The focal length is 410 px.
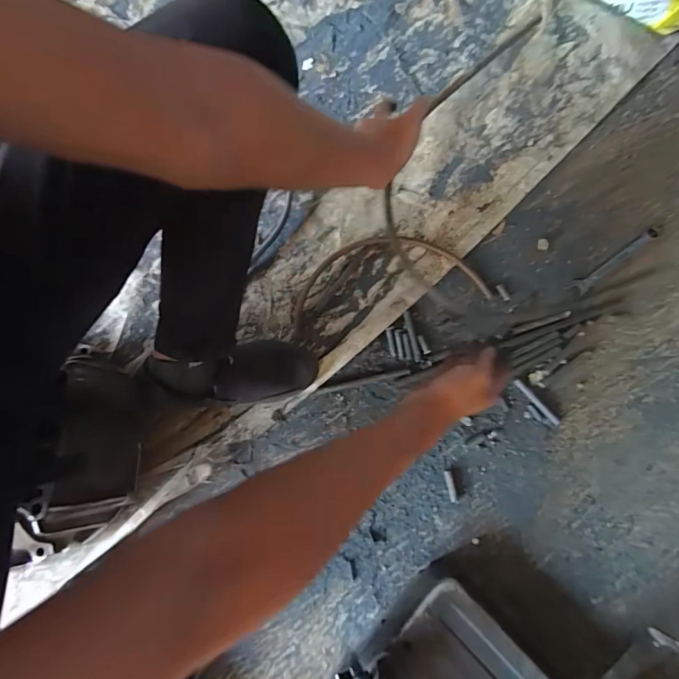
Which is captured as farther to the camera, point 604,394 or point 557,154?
point 557,154

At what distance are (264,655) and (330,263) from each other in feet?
2.00

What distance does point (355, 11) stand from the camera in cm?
85.3

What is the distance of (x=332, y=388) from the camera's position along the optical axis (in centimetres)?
68.2

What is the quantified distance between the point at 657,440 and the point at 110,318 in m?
0.92

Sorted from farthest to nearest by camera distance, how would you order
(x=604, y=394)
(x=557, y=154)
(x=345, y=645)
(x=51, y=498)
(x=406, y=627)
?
(x=557, y=154)
(x=604, y=394)
(x=345, y=645)
(x=406, y=627)
(x=51, y=498)

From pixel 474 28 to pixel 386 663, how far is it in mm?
1099

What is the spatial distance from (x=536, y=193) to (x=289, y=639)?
2.744ft

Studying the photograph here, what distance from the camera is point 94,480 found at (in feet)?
1.78

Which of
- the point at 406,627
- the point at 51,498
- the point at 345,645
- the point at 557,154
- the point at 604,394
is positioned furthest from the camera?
the point at 557,154

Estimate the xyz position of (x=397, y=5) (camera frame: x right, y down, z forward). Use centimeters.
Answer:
(11.9, -68.9, 85.0)

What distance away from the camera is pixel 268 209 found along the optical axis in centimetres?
75.9

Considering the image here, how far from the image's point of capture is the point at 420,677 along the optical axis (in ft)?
1.69

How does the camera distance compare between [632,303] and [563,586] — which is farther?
[632,303]

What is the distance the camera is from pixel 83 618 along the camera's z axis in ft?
0.70

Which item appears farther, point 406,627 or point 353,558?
point 353,558

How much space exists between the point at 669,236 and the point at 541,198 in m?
0.23

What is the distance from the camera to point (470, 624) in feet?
1.78

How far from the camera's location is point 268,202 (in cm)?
76.3

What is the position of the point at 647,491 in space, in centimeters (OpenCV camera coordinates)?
(47.1, 23.3, 64.1)

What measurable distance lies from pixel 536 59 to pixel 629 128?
0.726 feet

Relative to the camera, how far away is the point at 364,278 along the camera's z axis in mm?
731

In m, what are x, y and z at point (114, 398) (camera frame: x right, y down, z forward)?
(-0.317, 0.082, 0.579)
